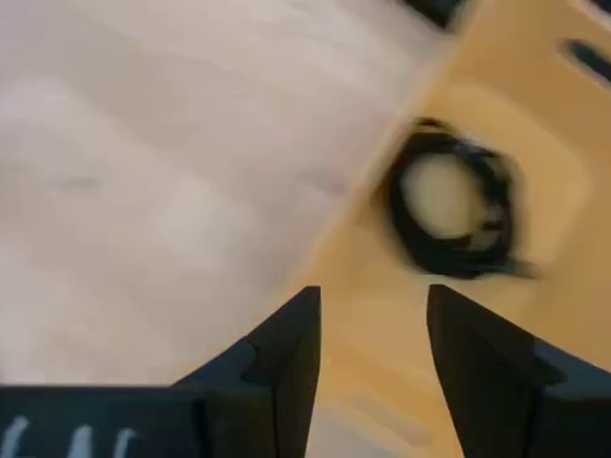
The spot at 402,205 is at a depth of 23 centimeters.
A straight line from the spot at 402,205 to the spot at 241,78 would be 12 centimeters long.
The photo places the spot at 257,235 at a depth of 24 centimeters.
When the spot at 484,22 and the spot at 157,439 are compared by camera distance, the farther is the spot at 484,22.
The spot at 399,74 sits 24 centimeters from the camera.
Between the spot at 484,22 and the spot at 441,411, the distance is 21 centimeters.
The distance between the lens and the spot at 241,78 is 24 centimeters.
